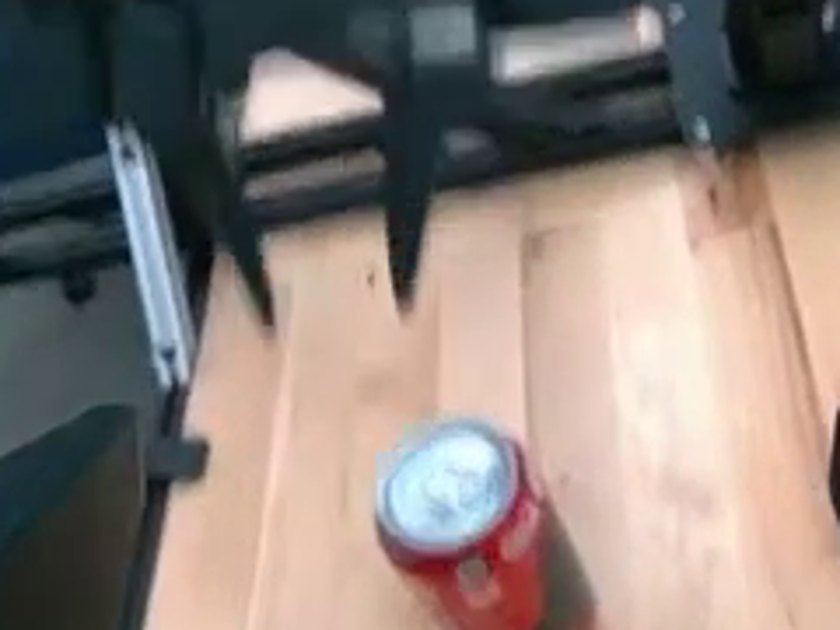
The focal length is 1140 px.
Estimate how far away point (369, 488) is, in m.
0.572
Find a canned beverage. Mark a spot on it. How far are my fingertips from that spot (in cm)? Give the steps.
Where the fingertips would meet: at (501, 443), depth ~ 10.9 cm
Canned beverage: at (477, 540), depth ~ 39.7 cm
Ahead = object depth - fingertip depth = 39.7 - 10.9 = 28.8 cm
Right of the fingertips ~ 2.0 cm
Down from the fingertips ~ 8.3 cm
Distance = sqrt(ahead**2 + right**2 + down**2) = sqrt(28.8**2 + 2.0**2 + 8.3**2) = 30.0 cm
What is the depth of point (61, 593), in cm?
8.6
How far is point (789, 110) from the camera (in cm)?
62.6
